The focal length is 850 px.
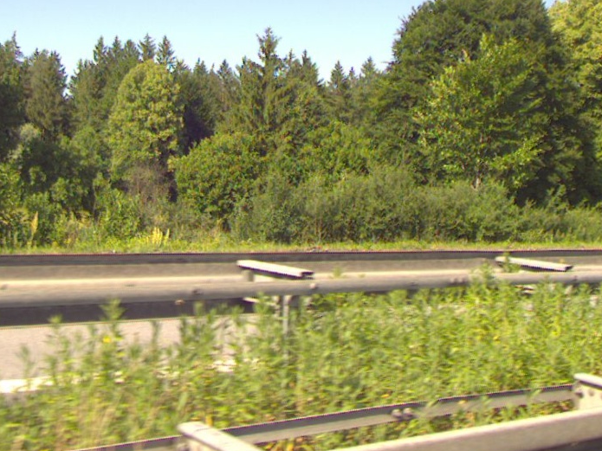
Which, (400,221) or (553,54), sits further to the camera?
(553,54)

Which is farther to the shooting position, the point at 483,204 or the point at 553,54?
the point at 553,54

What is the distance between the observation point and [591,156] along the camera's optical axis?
74458 mm

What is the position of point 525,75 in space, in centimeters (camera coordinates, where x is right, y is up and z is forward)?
(729, 482, 2971)

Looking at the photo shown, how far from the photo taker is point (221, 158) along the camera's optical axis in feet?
212

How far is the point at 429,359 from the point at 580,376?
0.62m

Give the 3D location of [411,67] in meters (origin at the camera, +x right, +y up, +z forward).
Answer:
(8.08, 11.51, 65.89)

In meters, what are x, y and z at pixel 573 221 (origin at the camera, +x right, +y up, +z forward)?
(8.76, 0.16, 29.72)

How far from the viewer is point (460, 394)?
11.5 feet

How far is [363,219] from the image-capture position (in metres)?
23.3

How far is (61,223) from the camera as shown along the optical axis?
18.2 meters

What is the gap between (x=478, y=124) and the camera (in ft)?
96.4

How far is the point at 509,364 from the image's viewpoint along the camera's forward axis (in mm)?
4235

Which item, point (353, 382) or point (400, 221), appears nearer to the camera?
point (353, 382)

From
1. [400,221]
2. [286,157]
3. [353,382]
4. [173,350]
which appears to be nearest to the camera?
[173,350]

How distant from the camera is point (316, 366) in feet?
11.2

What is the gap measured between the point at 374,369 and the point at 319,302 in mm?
720

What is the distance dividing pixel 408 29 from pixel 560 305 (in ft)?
212

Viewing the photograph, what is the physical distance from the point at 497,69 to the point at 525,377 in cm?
2639

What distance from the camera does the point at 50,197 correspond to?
18203 millimetres

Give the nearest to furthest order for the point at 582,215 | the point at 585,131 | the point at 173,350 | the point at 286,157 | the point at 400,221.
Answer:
1. the point at 173,350
2. the point at 400,221
3. the point at 582,215
4. the point at 286,157
5. the point at 585,131

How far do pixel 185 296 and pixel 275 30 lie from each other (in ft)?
221

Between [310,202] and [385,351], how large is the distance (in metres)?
18.8
